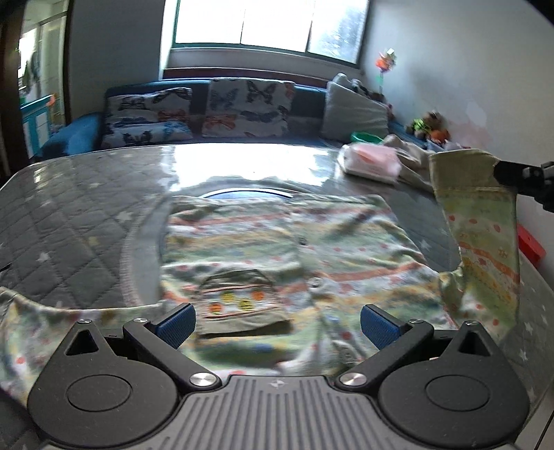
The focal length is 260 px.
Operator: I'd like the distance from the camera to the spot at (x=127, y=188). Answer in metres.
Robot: 0.362
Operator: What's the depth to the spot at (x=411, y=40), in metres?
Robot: 1.593
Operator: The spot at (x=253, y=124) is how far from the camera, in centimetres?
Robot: 164.1
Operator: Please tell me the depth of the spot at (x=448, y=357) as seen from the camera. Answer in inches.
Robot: 2.4
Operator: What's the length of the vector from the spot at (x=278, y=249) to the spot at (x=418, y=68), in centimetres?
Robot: 241.7
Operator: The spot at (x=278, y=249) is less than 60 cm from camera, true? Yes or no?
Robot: yes
